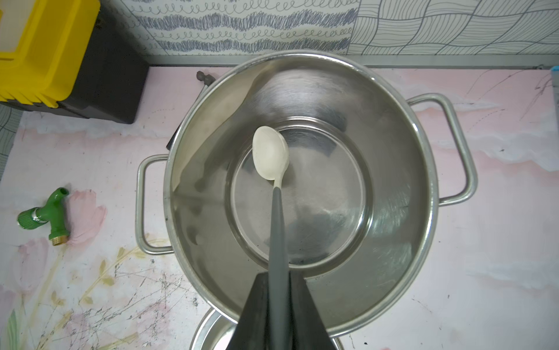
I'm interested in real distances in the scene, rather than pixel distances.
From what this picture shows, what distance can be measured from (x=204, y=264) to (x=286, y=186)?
188 millimetres

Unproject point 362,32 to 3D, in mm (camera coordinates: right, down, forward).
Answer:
(155, -233, 353)

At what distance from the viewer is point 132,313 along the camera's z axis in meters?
0.359

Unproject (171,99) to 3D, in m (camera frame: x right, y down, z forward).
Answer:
(-0.232, -0.147, 0.429)

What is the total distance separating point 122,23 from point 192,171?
379mm

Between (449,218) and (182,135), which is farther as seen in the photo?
(449,218)

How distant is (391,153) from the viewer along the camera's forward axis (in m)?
0.233

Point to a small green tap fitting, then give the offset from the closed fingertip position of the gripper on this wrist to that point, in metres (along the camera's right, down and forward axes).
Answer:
(48, 211), offset (-0.460, 0.026, 0.298)

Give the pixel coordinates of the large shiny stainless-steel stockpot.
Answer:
[393, 188]

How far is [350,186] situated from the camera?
339 millimetres

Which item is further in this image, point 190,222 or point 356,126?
point 356,126

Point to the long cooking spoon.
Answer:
[276, 208]

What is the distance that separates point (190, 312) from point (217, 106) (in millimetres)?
334

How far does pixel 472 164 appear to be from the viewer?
6.53 inches

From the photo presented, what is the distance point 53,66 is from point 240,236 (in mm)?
360

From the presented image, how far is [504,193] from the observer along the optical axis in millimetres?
310

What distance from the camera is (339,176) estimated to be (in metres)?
0.345

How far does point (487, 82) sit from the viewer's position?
34.3 centimetres

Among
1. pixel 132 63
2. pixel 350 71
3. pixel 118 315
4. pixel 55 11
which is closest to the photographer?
pixel 350 71

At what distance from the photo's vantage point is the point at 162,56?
1.544 ft
